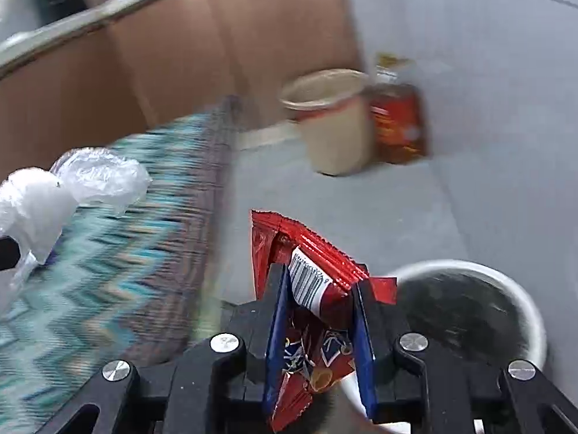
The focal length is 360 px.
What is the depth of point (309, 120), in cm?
106.5
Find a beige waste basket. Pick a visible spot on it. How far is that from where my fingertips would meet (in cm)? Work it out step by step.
Where the fingertips would meet: pixel (320, 283), depth ≈ 12.9 cm
Beige waste basket: pixel (327, 103), depth ≈ 101.0 cm
Forward = object depth - fingertip depth = 101.0 - 12.9 = 88.1 cm
Right of the fingertips ≈ 2.8 cm
Down from the fingertips ≈ -26.7 cm
Total distance = sqrt(forward^2 + right^2 + down^2) = sqrt(88.1^2 + 2.8^2 + (-26.7)^2) = 92.1 cm
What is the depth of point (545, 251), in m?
0.393
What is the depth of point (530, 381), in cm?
6.1
